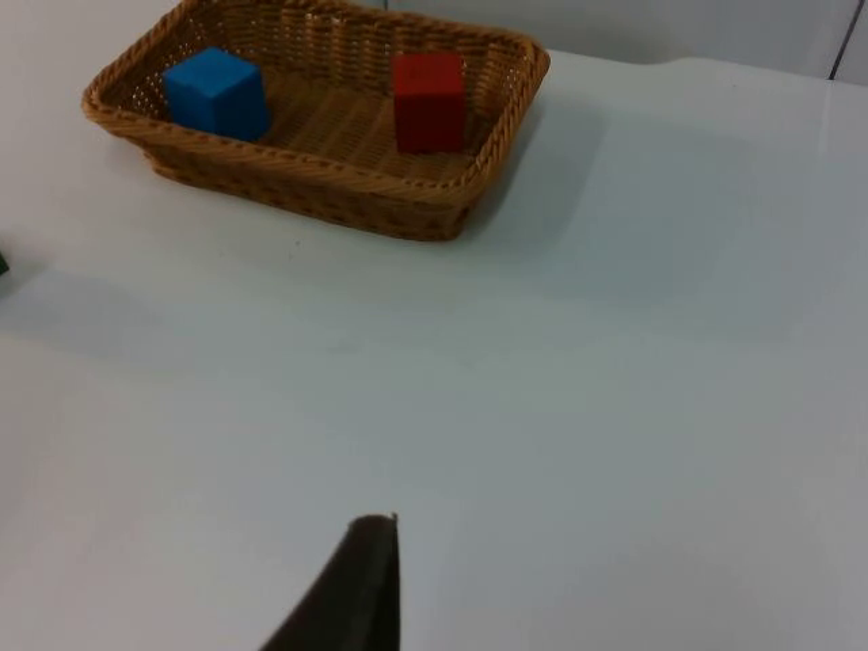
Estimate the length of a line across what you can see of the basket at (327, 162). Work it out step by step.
Real size ≈ 29.3 cm
Edges: (108, 65), (509, 145)
Size in pixels = √((509 - 108)² + (145 - 65)²) = 409 px
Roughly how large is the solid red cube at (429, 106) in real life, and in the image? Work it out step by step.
Real size ≈ 6.8 cm
Edges: (427, 53), (431, 150)
Size in pixels = √((431 - 427)² + (150 - 53)²) = 97 px
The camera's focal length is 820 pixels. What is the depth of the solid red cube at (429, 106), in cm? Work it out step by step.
Distance from the camera = focal length · real size / size in pixels = 820 · 6.8 / 97 = 57.5 cm
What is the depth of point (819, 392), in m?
0.48
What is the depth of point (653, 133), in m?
0.64
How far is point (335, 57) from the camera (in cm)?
65.6
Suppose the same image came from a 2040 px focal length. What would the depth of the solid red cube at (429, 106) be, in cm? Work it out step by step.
Distance from the camera = focal length · real size / size in pixels = 2040 · 6.8 / 97 = 143.0 cm
